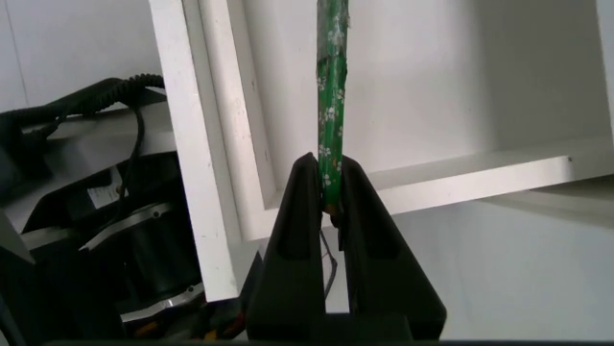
the spot at (510, 261) distance to camera (mm) ... 259
depth diff the spot at (260, 57) - the spot at (236, 212) (mm) ... 143
farther object (the spot at (101, 151) | the spot at (178, 62)) ... spot at (101, 151)
the spot at (510, 261) / the spot at (178, 62) distance (mm) ... 289
3D distance between the spot at (442, 56) and the spot at (236, 212) (mm) ... 279
farther target (the spot at (442, 56), the spot at (20, 98)) ... spot at (20, 98)
Euclidean distance the spot at (260, 57) to the spot at (101, 151) (mm) ... 305
